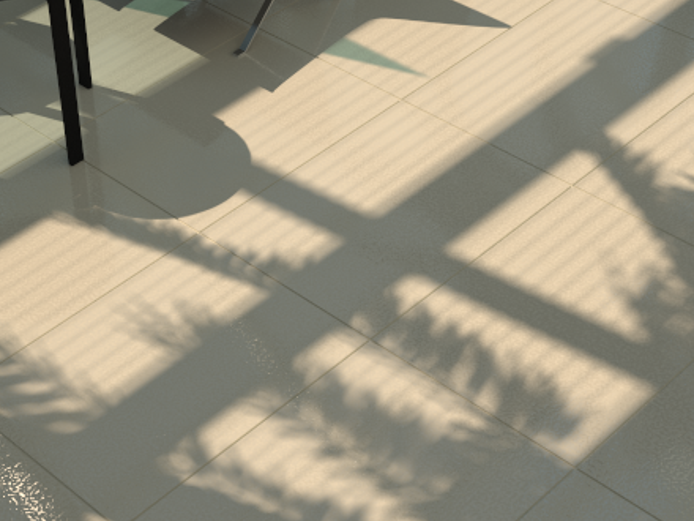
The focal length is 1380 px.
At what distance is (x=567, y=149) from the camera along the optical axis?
5.50m

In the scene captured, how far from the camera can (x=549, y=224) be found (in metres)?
5.15

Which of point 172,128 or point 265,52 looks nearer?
point 172,128

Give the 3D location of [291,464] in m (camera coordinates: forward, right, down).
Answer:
(4.22, -0.17, 0.63)

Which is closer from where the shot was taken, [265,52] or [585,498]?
[585,498]

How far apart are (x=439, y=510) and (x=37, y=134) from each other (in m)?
2.39

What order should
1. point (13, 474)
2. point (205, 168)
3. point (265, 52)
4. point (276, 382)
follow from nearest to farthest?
point (13, 474) → point (276, 382) → point (205, 168) → point (265, 52)

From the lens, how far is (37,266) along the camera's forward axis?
16.0ft

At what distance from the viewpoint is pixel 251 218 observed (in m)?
5.13

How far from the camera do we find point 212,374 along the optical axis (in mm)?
4502

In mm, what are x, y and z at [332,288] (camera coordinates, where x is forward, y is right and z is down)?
(4851, -55, 100)

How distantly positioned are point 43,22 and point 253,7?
0.92 meters

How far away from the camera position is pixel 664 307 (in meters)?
4.83

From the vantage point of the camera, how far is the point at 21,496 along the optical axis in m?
4.07

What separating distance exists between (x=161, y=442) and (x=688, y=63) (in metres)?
2.90

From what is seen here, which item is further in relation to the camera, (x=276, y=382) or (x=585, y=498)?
(x=276, y=382)

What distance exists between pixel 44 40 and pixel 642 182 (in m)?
2.57

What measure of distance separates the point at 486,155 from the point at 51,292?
5.79 ft

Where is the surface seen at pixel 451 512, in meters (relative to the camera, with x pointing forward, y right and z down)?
(4.10, 0.31, 0.75)

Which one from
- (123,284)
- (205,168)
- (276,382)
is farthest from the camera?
(205,168)

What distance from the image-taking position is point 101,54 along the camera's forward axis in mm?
5932

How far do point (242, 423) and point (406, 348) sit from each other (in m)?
0.64

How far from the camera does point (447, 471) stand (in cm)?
423
